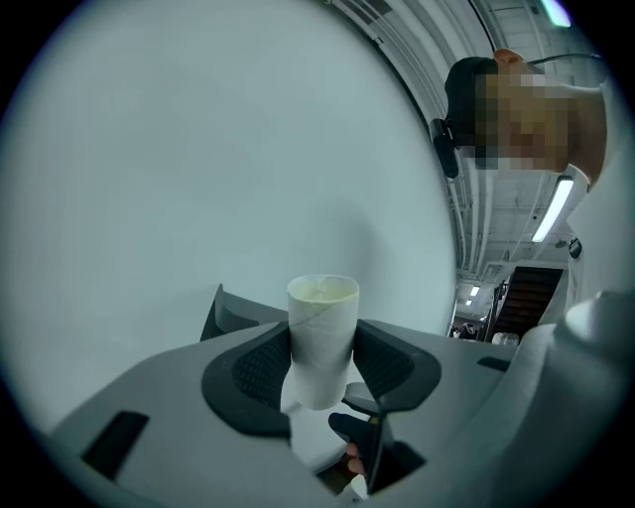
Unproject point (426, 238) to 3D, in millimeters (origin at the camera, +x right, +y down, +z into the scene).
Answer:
(584, -73, 714)

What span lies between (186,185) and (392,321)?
688mm

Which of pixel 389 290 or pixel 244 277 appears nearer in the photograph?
pixel 244 277

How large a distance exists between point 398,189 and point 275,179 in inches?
17.87

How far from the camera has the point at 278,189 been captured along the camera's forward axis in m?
0.228

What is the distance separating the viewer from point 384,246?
43.0 centimetres

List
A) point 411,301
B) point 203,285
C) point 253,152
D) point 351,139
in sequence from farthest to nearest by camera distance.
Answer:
1. point 411,301
2. point 351,139
3. point 253,152
4. point 203,285

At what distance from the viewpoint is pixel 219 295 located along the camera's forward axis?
7.12 inches

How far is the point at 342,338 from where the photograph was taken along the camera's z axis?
78mm

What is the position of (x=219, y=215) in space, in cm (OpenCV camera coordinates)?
(-13.5, -4.9, 18.0)

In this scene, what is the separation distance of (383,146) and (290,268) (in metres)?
0.494

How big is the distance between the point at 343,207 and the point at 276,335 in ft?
0.967

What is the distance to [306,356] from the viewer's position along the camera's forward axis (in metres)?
0.079

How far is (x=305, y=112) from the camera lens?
240 mm

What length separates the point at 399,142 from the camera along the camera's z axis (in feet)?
1.650

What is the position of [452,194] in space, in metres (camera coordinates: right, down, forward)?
(1.485, -0.632, 1.273)

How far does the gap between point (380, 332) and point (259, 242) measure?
0.654ft

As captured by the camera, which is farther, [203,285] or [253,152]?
[253,152]

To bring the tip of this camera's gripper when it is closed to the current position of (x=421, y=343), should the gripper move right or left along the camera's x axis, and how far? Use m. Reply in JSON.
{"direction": "right", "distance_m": 0.035}

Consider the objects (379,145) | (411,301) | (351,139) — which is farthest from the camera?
(411,301)

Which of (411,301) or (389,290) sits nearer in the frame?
(389,290)

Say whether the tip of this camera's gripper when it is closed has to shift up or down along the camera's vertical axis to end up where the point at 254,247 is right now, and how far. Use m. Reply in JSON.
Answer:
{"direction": "up", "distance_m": 0.060}

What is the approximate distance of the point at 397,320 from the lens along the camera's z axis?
54.5 cm

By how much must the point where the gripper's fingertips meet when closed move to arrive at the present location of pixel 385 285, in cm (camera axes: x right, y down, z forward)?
(20.6, 5.4, 34.1)

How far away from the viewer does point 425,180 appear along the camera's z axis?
2.347ft

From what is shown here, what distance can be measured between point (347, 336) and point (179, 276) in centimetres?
21.1

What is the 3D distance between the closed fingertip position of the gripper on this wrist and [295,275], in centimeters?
15.7
